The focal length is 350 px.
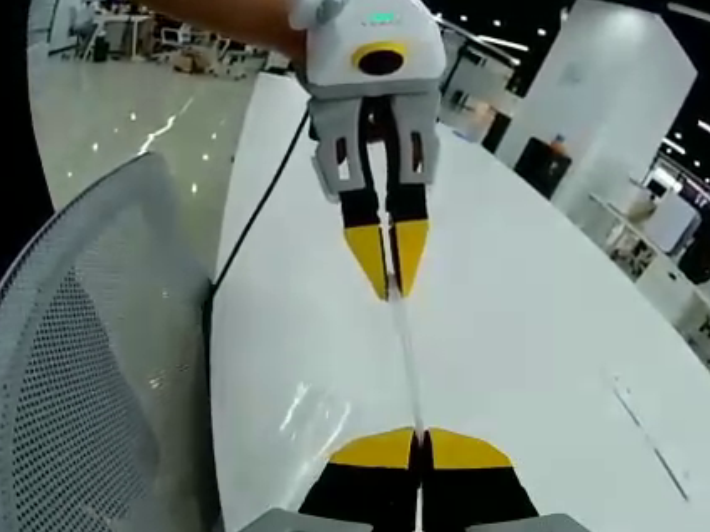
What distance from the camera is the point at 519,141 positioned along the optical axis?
8.363 feet

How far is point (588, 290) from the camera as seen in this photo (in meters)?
0.72

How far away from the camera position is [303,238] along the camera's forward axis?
502mm

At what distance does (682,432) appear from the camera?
39.1 centimetres

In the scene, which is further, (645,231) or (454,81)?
(454,81)

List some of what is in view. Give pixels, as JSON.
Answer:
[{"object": "dark cable", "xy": [255, 214]}]

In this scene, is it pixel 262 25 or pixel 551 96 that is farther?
pixel 551 96

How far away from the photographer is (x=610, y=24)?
1714 mm

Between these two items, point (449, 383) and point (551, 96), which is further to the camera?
point (551, 96)

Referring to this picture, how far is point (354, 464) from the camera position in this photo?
8.2 centimetres

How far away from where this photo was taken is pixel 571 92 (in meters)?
2.09

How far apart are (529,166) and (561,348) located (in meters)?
2.20

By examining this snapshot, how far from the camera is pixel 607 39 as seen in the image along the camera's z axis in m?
1.76

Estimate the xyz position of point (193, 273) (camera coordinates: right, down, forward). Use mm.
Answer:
(-181, 9, 368)

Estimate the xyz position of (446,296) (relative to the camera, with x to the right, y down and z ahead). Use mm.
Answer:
(132, 46, 507)

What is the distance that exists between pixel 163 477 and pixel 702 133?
589.5 centimetres

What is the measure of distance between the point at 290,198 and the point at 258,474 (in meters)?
0.44

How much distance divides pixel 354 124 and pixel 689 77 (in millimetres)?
3419
